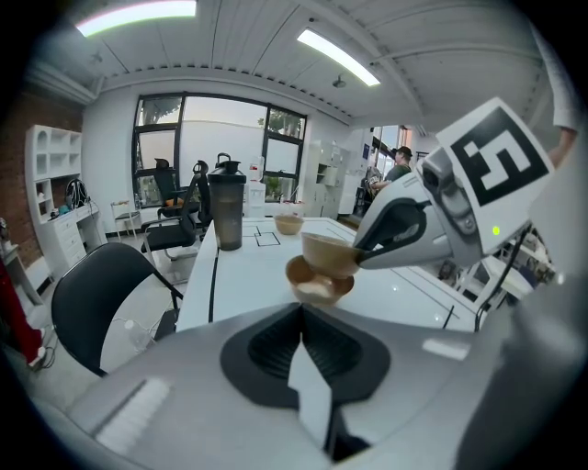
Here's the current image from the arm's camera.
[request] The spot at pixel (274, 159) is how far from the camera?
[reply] 280 centimeters
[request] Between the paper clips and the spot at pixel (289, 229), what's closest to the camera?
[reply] no paper clips in this image
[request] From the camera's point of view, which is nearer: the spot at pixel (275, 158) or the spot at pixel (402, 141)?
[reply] the spot at pixel (275, 158)
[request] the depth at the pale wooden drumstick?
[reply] no pale wooden drumstick visible
